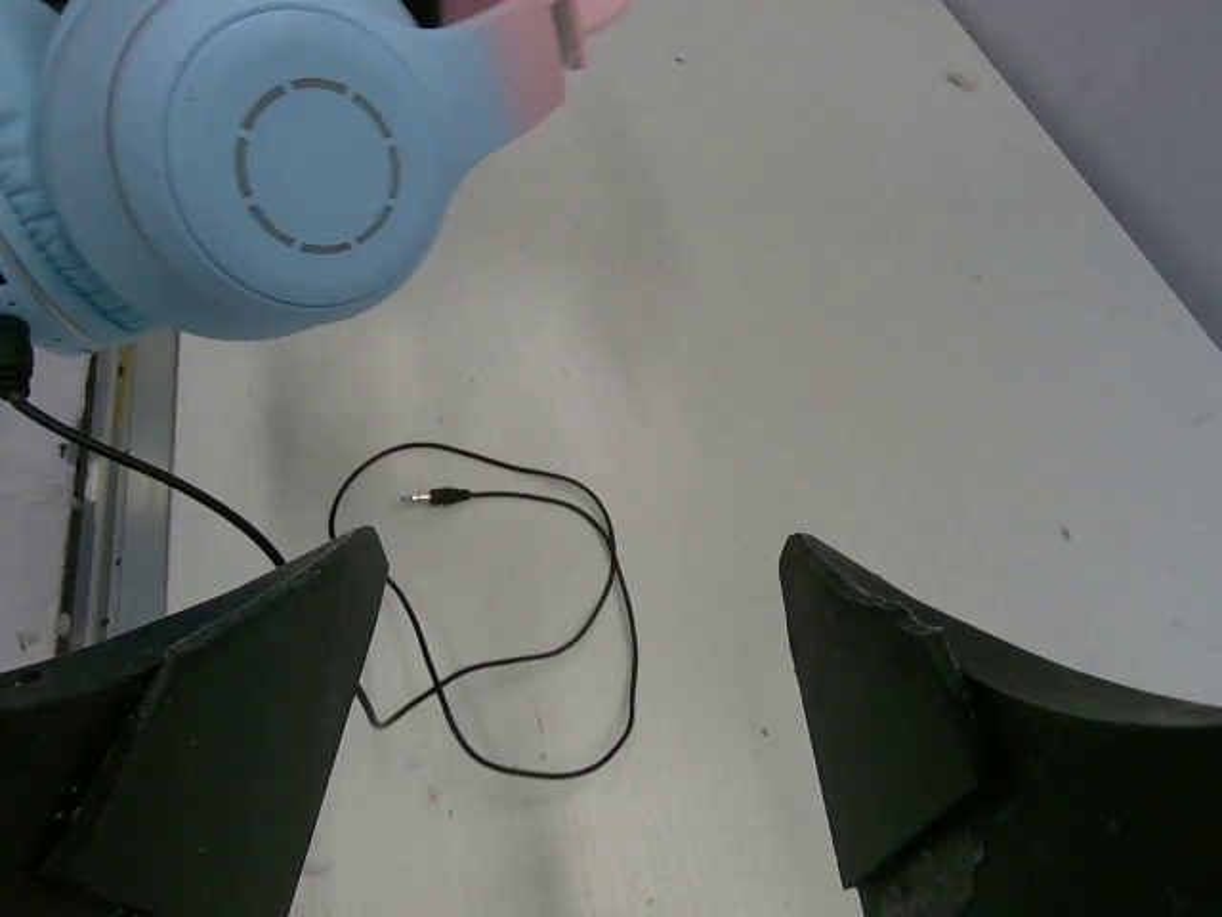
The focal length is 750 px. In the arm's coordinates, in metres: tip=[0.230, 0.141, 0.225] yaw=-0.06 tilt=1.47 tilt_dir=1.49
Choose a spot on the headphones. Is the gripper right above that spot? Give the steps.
Headphones: at (235, 170)
Going straight down, the gripper lands at: (506, 769)
Error right in the image ≈ -0.075 m
Error up in the image ≈ 0.059 m
Image right, in the arm's axes = (cos(yaw), sin(yaw)) = (cos(-0.06), sin(-0.06)) = (0.998, -0.060)
Image up, in the arm's axes = (-sin(yaw), cos(yaw)) = (0.060, 0.998)
Move = error right · image right + error up · image up = -0.075 · (0.998, -0.060) + 0.059 · (0.060, 0.998) = (-0.071, 0.063) m
New position = tip + move = (0.230, 0.141) + (-0.071, 0.063) = (0.159, 0.204) m
Distance to move = √((-0.071)² + 0.063²) = 0.095 m
Lined up (within 0.02 m)? 0.095 ≥ 0.02, so no
